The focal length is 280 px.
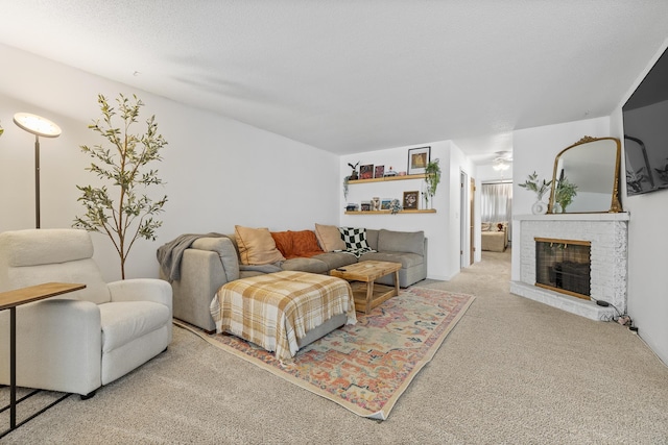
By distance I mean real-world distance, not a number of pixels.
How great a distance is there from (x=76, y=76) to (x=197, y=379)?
2.86 m

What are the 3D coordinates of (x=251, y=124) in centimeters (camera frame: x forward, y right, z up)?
(397, -118, 140)

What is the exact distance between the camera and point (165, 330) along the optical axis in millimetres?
2109

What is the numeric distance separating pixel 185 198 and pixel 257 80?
5.26 feet

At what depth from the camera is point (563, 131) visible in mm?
3846

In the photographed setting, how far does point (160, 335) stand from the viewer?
205 centimetres

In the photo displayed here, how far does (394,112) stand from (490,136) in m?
1.99

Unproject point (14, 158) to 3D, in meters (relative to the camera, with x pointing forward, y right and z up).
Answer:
(2.23, -2.56, 0.51)

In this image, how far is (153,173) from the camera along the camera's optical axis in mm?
2938

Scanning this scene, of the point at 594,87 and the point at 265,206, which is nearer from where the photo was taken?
the point at 594,87

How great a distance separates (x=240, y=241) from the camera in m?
3.31

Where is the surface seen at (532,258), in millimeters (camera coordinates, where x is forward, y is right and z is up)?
(3852, 2746, -504)

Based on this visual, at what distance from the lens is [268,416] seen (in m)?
1.48

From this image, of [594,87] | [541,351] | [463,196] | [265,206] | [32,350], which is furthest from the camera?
[463,196]

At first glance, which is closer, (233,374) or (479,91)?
(233,374)

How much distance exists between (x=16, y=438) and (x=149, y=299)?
92 centimetres

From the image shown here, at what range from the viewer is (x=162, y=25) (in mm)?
1896

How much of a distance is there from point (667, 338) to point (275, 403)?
9.06 feet

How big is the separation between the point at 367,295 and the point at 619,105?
3585 mm

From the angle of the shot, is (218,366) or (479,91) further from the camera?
(479,91)

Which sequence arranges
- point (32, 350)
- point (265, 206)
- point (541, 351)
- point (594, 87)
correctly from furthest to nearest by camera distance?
point (265, 206) → point (594, 87) → point (541, 351) → point (32, 350)

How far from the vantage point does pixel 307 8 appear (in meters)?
1.73

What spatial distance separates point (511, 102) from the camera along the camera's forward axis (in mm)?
3166
